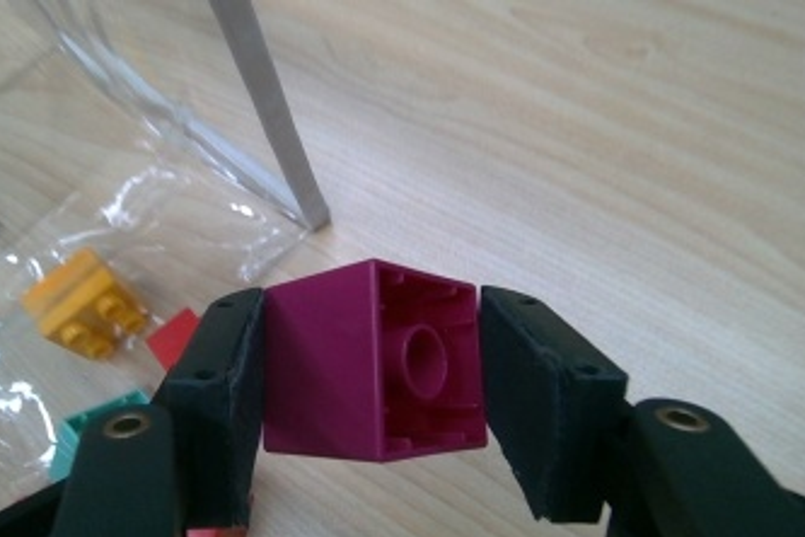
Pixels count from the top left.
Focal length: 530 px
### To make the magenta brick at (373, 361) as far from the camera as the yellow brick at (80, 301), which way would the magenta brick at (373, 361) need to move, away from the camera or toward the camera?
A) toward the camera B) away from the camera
B

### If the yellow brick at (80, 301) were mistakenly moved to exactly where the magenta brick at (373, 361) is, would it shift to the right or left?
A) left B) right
B

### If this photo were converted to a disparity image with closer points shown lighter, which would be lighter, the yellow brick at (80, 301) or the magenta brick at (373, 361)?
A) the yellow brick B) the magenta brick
B

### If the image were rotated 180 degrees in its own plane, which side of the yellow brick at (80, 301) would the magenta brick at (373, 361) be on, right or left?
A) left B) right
A

